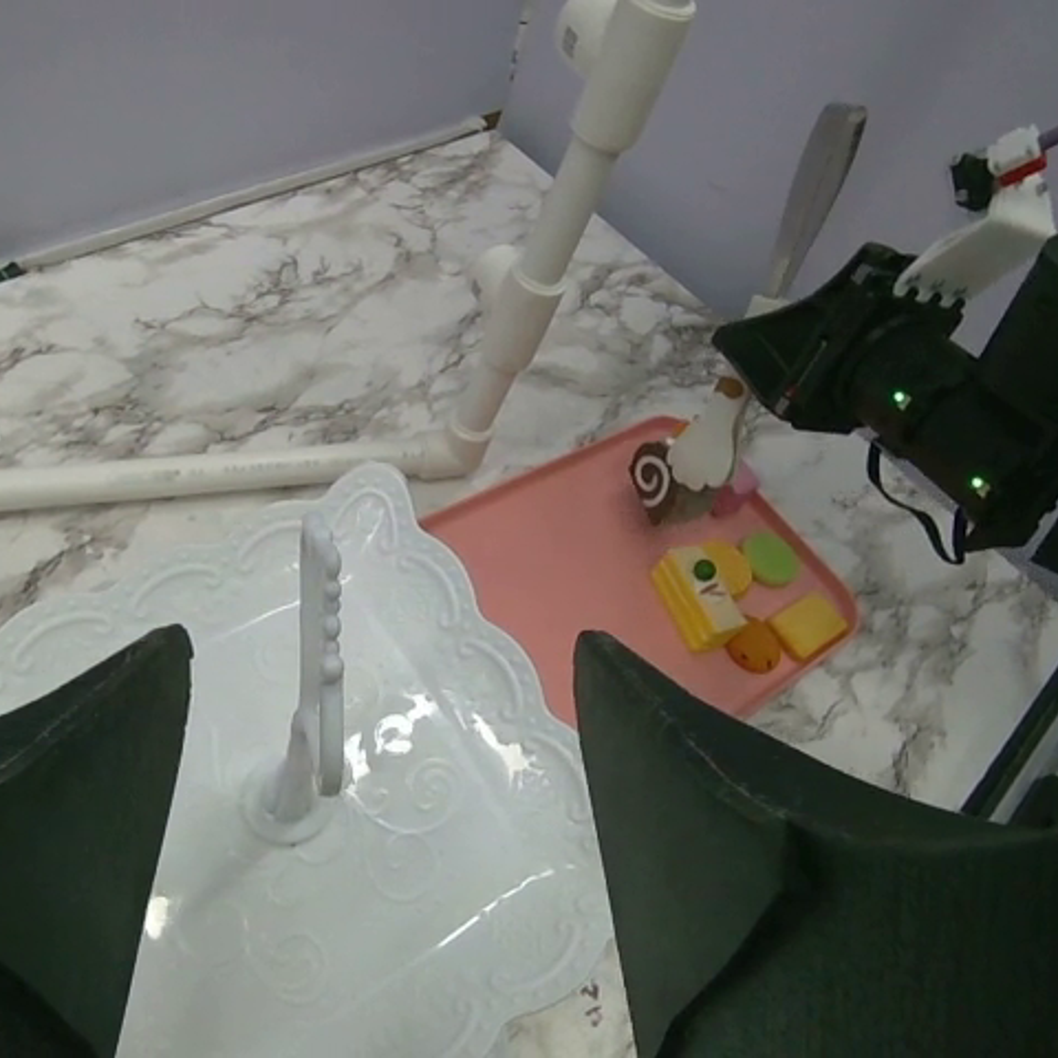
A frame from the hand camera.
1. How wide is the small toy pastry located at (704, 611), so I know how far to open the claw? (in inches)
Approx. 1.6 inches.
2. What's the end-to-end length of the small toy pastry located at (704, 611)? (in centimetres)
Approx. 7.0 centimetres.
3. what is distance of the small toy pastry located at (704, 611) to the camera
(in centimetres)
Approx. 56.1 centimetres.
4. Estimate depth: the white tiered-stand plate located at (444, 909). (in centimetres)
Approx. 20.6 centimetres.
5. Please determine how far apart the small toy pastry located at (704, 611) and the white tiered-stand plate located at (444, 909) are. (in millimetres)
Approx. 400 millimetres.
